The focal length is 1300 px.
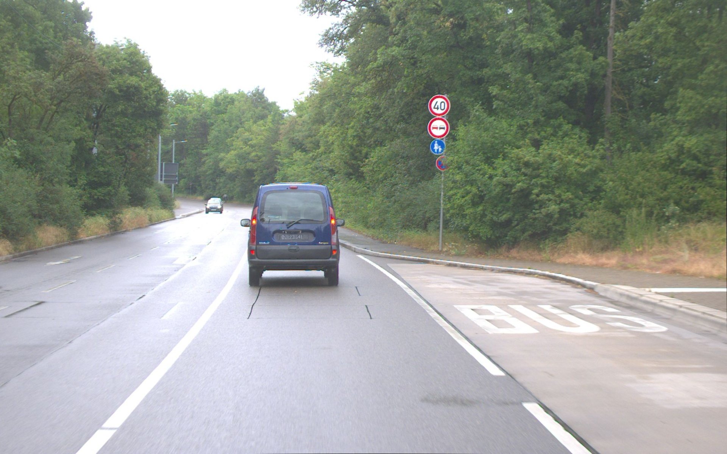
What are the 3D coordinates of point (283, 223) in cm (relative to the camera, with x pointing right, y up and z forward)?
(-131, -1, 2203)

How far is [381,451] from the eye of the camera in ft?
26.1

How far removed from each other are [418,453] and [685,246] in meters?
21.6

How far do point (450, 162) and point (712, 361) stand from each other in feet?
76.8

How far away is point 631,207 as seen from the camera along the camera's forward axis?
30755 mm

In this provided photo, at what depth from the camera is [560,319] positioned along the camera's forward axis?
55.3 ft

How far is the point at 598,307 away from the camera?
18843 millimetres

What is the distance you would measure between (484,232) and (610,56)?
22.9ft

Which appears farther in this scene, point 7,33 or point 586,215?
point 7,33

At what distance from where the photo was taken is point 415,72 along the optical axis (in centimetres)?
4170

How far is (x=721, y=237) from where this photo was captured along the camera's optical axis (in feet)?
91.7

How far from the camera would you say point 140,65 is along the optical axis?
184 feet

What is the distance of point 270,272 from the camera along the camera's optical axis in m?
22.4

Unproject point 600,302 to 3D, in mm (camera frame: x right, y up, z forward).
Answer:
(3583, -1194, 19441)

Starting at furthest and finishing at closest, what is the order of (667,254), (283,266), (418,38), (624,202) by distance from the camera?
(418,38) > (624,202) > (667,254) > (283,266)

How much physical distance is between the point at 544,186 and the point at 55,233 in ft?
51.9

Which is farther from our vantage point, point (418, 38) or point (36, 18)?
point (36, 18)

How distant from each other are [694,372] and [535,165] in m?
20.9

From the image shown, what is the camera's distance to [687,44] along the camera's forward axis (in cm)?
3104

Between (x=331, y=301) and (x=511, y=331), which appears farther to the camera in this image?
(x=331, y=301)

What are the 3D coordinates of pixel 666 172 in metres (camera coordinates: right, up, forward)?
(7.10, 1.15, 30.14)

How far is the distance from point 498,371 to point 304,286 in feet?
37.0

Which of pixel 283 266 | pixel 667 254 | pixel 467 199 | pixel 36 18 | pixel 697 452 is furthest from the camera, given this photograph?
pixel 36 18
